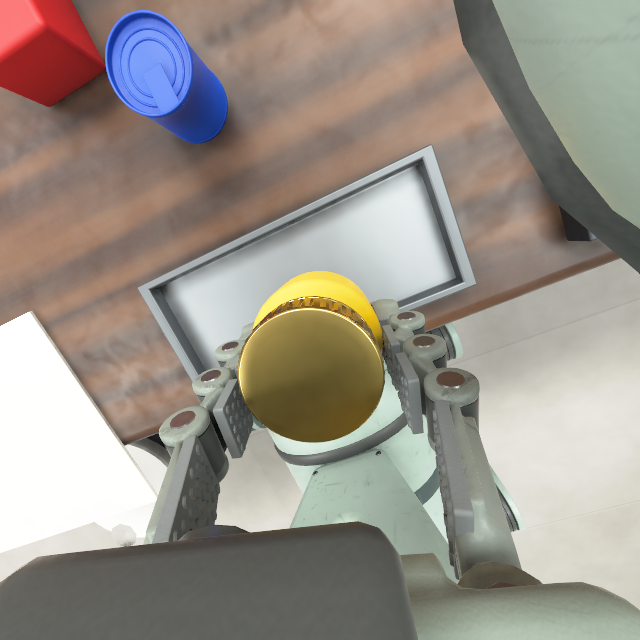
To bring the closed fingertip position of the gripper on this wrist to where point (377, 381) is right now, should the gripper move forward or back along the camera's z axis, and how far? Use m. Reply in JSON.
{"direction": "back", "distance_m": 0.053}

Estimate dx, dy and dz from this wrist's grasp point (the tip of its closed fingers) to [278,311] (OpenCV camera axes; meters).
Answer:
(-0.013, -0.015, -0.055)

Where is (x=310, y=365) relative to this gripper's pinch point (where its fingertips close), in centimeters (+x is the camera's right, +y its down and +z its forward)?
(-0.4, 0.2, -5.3)

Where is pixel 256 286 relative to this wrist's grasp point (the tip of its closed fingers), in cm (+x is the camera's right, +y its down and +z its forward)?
(-5.6, -4.2, 11.8)

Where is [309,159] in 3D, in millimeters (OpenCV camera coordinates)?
(-8, -128, 244)

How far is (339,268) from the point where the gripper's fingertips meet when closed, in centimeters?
12.3

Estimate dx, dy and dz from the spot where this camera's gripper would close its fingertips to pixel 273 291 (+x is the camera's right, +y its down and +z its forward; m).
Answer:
(-0.041, -0.037, 0.118)

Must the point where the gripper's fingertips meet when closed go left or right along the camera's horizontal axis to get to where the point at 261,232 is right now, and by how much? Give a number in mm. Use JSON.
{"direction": "left", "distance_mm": 47}

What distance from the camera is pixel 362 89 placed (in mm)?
229

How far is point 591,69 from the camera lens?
1.4cm

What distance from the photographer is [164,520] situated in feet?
0.22

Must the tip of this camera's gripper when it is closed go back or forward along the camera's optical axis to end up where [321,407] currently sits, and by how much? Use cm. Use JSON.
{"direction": "back", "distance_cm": 5.0}

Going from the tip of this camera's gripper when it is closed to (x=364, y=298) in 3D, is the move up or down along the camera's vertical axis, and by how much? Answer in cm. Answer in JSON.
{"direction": "up", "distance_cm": 2.1}

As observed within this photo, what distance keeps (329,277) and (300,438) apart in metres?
0.07

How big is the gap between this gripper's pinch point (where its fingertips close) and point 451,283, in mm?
152

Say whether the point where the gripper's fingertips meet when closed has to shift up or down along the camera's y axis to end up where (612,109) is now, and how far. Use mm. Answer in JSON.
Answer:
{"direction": "up", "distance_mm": 22}

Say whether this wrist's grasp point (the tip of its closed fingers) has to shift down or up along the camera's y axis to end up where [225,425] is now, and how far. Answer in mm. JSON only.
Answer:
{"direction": "down", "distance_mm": 22}

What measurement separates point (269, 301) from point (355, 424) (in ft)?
0.19

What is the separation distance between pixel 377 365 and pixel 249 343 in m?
0.04

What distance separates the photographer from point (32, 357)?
1.010 feet
